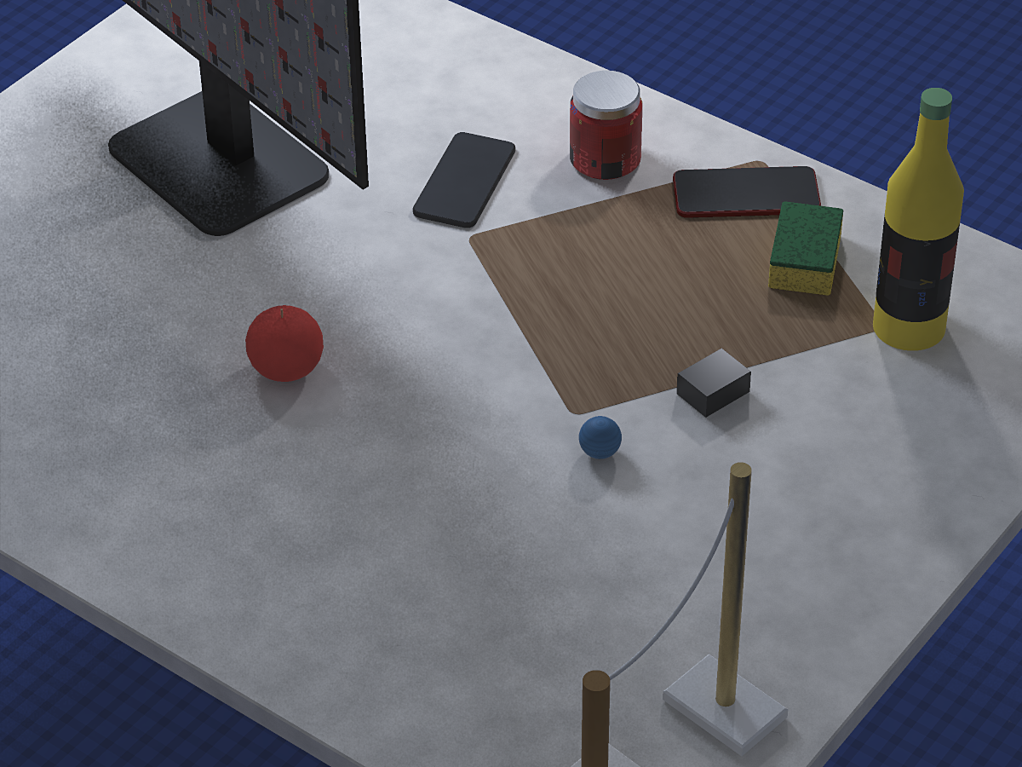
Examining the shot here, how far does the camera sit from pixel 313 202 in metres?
3.102

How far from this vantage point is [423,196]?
121.87 inches

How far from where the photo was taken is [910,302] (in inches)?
113.14

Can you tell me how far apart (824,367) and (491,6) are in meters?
1.770

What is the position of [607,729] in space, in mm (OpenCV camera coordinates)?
(82, 293, 2388)

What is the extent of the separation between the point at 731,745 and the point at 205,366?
0.723m

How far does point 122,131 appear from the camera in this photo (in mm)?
3180

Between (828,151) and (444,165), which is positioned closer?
(444,165)

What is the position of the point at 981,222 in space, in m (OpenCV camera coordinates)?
(0.691, -0.237, 4.135)

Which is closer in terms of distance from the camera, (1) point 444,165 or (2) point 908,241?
(2) point 908,241

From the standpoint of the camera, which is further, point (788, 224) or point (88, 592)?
point (788, 224)

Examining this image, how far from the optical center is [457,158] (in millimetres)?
3143

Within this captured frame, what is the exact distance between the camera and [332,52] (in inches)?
110.91

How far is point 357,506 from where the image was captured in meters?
2.764

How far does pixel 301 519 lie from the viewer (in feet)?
9.028

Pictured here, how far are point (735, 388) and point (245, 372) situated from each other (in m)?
0.504

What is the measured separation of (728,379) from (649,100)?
50.3 cm
